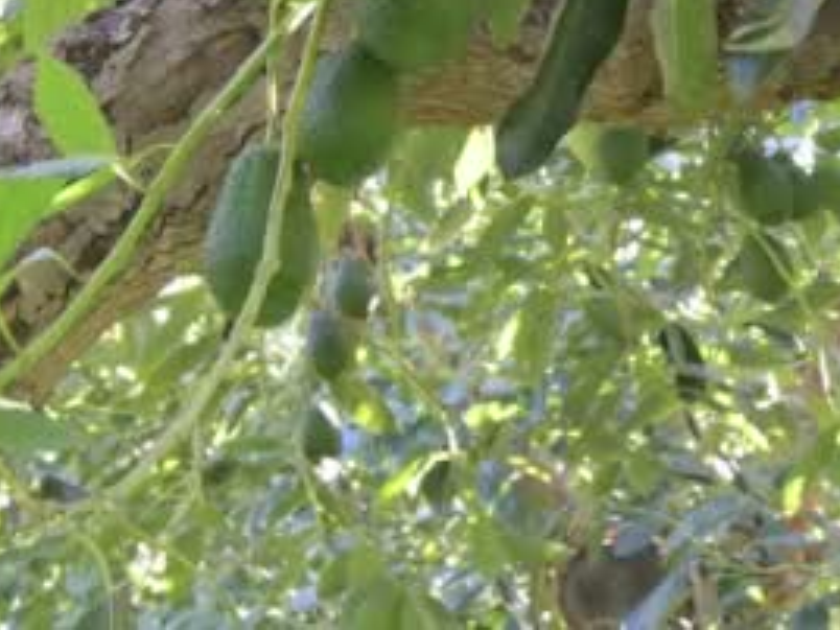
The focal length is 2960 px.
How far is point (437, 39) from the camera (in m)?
1.53
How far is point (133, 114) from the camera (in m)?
2.03
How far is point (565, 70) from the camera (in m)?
1.64
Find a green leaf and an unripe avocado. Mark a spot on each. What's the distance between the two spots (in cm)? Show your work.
Green leaf: at (572, 39), depth: about 164.4 cm
Unripe avocado: at (249, 239), depth: about 152.1 cm
Gap in the image plane: about 18.8 cm
Depth gap = 164.4 - 152.1 = 12.3 cm
Distance = sqrt(gap in the image plane^2 + depth gap^2) = sqrt(18.8^2 + 12.3^2) = 22.5 cm
